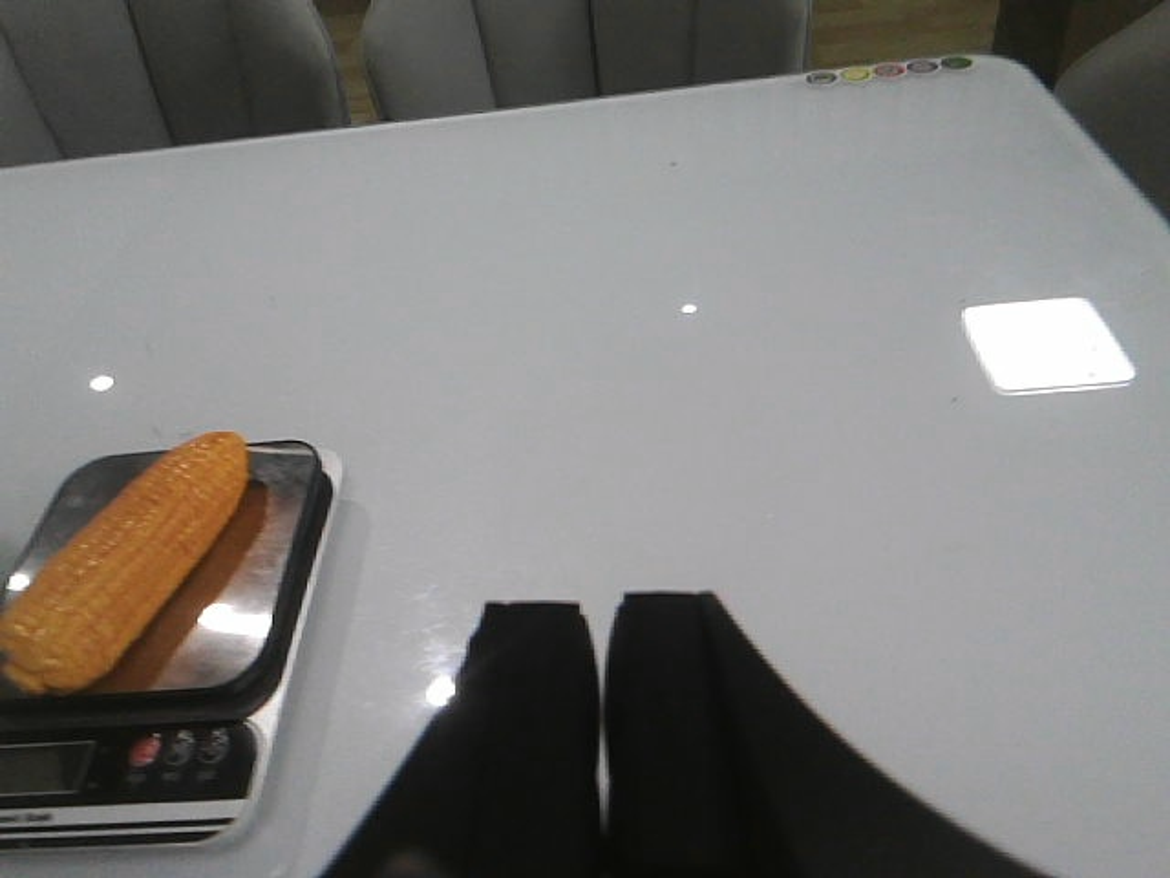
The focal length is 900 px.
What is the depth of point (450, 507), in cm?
46.5
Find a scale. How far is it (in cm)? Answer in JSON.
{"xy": [152, 758], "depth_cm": 35.8}
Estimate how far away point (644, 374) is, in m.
0.520
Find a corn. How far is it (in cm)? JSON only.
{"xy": [95, 595], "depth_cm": 36.1}
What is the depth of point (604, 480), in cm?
46.5
